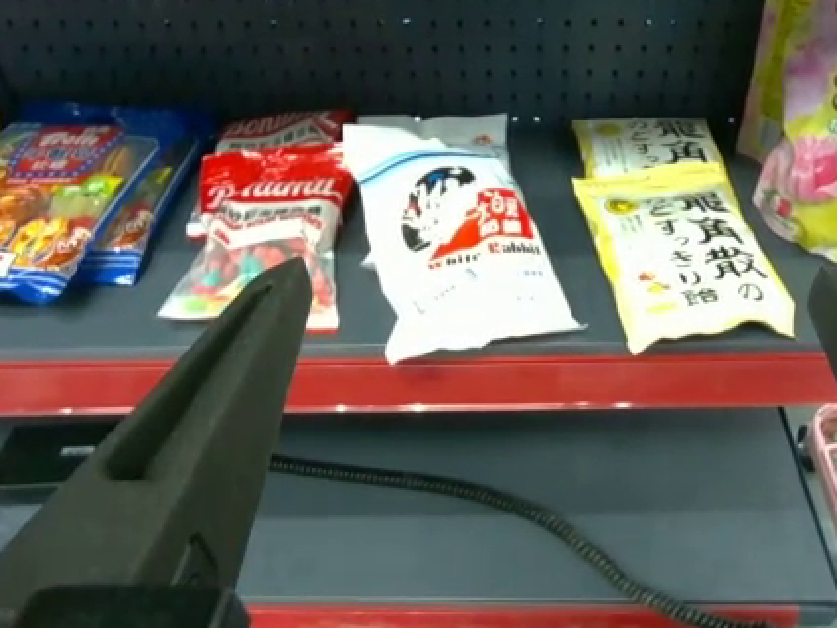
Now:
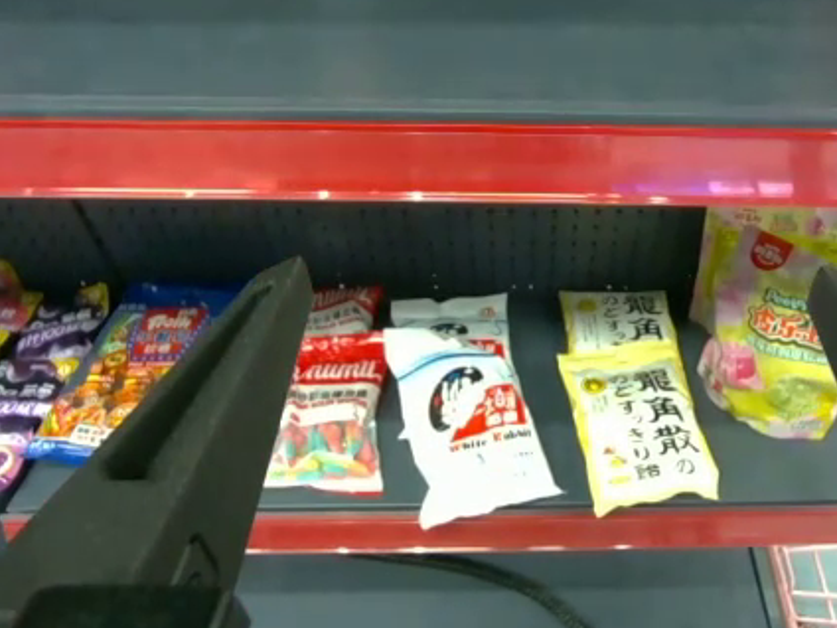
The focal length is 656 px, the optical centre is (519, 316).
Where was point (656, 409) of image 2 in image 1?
[706, 230]
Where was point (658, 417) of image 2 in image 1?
[709, 238]
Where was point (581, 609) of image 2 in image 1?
[599, 537]
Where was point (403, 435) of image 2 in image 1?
[368, 259]
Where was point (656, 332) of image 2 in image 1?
[698, 156]
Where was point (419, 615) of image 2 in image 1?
[399, 544]
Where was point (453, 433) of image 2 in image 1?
[433, 250]
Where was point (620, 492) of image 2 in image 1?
[664, 322]
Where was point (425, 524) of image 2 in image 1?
[393, 360]
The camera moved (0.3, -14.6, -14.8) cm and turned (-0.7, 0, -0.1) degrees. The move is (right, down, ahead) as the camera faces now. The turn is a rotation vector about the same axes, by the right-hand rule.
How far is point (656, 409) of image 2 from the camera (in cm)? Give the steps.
In image 1: (706, 230)
Lens distortion: small
With the camera's turn undone = (706, 230) rotated by (0.7, 0, 0.1) degrees = (706, 222)
Parallax in y = 222 - 409 = -187 px
Pixels from centre = 222 - 316 = -94 px
Depth = (focal length * move down - pixels from centre * move ahead) / parallax = (656 * (-14.6) - (-94) * (-14.8)) / (-187) = (-9577.6 - 1391.2) / (-187) = -10968.8 / (-187) = 58.7 cm
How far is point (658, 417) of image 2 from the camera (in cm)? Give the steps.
In image 1: (709, 238)
Lens distortion: small
With the camera's turn undone = (709, 238) rotated by (0.7, 0, 0.1) degrees = (709, 230)
Parallax in y = 230 - 417 = -187 px
Pixels from centre = 230 - 316 = -86 px
Depth = (focal length * move down - pixels from centre * move ahead) / parallax = (656 * (-14.6) - (-86) * (-14.8)) / (-187) = (-9577.6 - 1272.8) / (-187) = -10850.4 / (-187) = 58.0 cm
